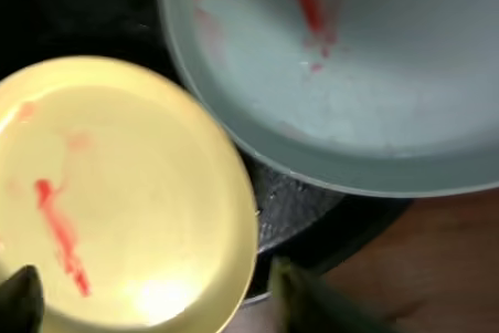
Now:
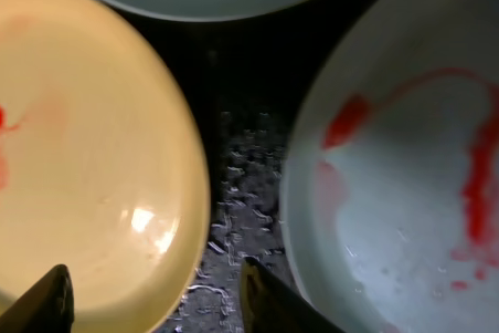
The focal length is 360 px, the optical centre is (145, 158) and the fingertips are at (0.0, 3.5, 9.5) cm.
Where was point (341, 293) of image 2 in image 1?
[242, 110]
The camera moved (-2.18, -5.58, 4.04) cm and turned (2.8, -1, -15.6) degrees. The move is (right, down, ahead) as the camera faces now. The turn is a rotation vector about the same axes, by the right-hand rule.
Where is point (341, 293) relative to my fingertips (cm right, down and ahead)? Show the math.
In image 1: (242, 110)
Lens distortion: small
Without the rotation = (242, 110) rotated by (-2.8, 1, 15.6) degrees = (255, 156)
Disparity in y = 156 - 293 = -137 px
Pixels from centre = 156 - 158 = -2 px
Depth = (focal length * move down - pixels from centre * move ahead) / disparity = (360 * (-5.58) - (-2) * 4.04) / (-137) = (-2008.8 - (-8.08)) / (-137) = -2000.72 / (-137) = 14.6 cm
Right of the camera = (x - centre x) * depth / focal length = (341 - 145) * 14.6 / 360 = 7.9 cm
Down from the camera = (y - centre y) * depth / focal length = (293 - 158) * 14.6 / 360 = 5.5 cm
From the fingertips = (right, down, depth) - fingertips = (7.9, 5.5, 14.6) - (0.0, 3.5, 9.5) = (7.9, 2.0, 5.1) cm
Would closing now pinch that exact spot? no
